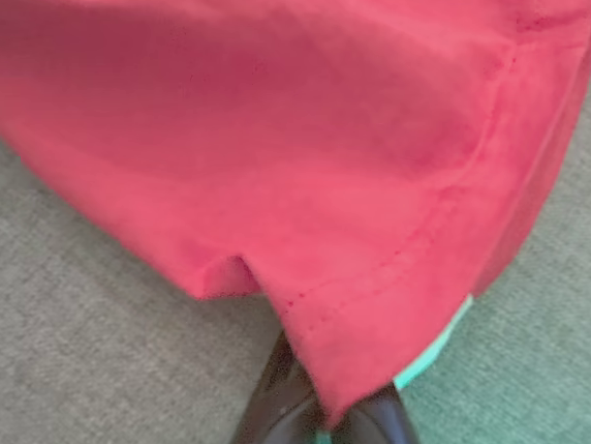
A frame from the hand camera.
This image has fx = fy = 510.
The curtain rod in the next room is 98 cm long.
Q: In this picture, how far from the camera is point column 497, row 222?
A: 9.8 cm
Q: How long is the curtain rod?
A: The curtain rod is 98 cm long.
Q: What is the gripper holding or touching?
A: The gripper is touching the corner of a piece of red fabric.
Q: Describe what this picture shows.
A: A pinkish-red piece of fabric with stitched seams hangs at dark gripper fingers above a grey textured surface, with a sliver of turquoise showing beneath its edge.
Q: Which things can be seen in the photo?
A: A red stitched fabric, dark gripper fingers, a bit of something turquoise and a grey textured surface are in view.
